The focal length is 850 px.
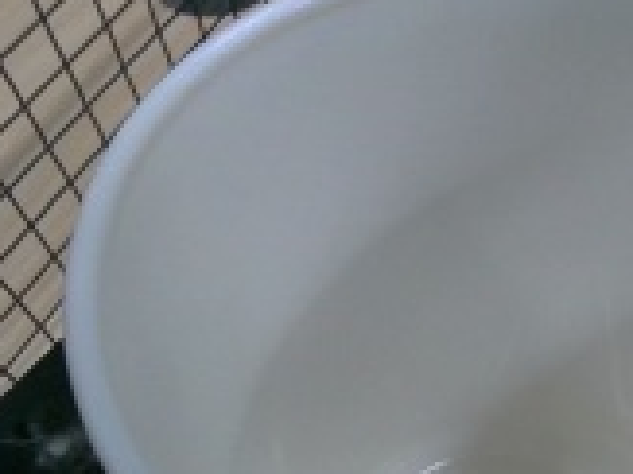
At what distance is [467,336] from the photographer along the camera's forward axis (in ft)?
0.35

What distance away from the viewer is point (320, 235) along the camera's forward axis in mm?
88

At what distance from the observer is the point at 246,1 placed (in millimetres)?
318

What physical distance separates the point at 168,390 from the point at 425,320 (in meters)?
0.04

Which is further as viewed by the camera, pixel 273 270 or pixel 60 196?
pixel 60 196

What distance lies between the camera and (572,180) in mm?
88

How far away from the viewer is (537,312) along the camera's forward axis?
0.10 m

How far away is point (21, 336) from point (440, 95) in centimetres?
20.0

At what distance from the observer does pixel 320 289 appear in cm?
9.2

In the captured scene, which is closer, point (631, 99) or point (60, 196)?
point (631, 99)

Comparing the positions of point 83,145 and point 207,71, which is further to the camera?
point 83,145

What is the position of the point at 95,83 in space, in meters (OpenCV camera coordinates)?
(-0.074, -0.052, 0.303)

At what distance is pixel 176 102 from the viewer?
6.8 cm

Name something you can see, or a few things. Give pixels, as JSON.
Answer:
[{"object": "cup", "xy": [561, 328]}]

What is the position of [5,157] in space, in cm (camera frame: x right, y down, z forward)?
(-9.9, -2.5, 28.9)

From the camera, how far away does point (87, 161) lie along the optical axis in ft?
0.94

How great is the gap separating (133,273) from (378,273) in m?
0.04

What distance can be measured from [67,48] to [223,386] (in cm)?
26.0
